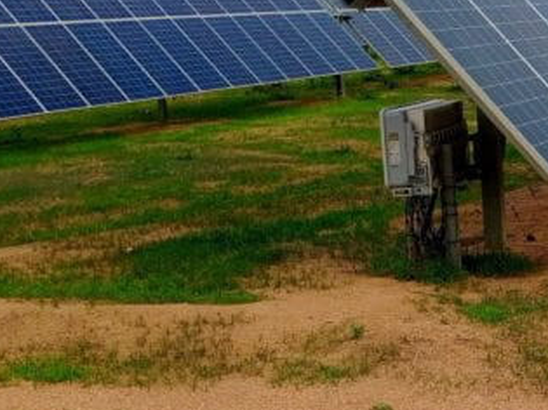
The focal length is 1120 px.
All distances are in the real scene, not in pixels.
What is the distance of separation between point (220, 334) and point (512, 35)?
16.9 ft

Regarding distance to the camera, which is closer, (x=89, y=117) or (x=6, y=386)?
(x=6, y=386)

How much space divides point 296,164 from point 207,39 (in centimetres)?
1316

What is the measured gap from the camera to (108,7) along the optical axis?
110 feet

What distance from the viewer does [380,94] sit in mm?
38609

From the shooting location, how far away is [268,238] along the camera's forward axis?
14.7 m

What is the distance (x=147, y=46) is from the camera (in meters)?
32.6

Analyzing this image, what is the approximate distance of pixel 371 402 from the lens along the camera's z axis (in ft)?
28.2

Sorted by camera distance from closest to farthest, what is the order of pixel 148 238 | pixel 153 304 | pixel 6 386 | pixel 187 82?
pixel 6 386 < pixel 153 304 < pixel 148 238 < pixel 187 82

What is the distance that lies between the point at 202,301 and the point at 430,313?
2.43 metres

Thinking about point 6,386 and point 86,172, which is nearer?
point 6,386

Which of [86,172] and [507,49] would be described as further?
[86,172]

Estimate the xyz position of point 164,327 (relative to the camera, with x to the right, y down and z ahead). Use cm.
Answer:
(-102, 115, 1079)

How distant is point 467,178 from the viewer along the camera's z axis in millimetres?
13030

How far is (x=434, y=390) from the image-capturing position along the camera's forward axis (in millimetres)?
8769

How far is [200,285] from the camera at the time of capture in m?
12.3

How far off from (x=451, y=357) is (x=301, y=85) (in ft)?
116

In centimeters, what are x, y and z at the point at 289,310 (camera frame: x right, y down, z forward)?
(16, 103, 1113)

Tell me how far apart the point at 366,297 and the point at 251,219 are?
5036 millimetres

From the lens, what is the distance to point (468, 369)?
9.14 meters

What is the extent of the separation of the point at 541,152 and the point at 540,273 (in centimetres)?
181

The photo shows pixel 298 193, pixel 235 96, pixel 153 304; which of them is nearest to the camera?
pixel 153 304

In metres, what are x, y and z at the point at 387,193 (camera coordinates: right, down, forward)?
(1.80, -0.18, 17.85)
